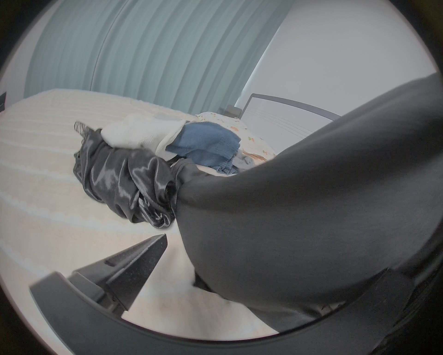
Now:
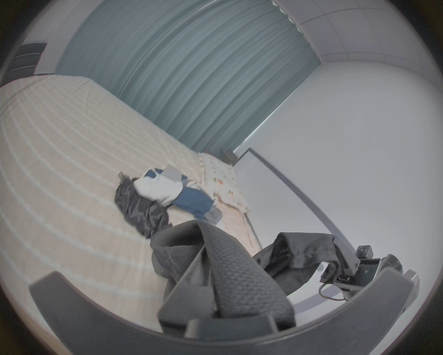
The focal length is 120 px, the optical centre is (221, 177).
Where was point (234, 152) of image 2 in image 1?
[236, 105]
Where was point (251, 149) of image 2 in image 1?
[254, 94]
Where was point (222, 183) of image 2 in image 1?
[237, 130]
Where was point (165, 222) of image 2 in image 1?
[164, 173]
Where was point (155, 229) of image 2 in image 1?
[146, 194]
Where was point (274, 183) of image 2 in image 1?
[299, 116]
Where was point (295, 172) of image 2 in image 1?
[319, 97]
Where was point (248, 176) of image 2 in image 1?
[262, 121]
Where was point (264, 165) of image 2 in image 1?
[277, 102]
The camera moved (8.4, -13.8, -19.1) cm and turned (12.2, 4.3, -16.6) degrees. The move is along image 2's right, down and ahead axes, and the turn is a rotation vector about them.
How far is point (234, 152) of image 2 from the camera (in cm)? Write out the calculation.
Match in image 1: (236, 105)
Lens distortion: too large to triangulate
Depth by eye: about 170.6 cm
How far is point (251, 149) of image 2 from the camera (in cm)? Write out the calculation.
Match in image 1: (254, 94)
Lens distortion: too large to triangulate
Depth by eye: about 137.8 cm
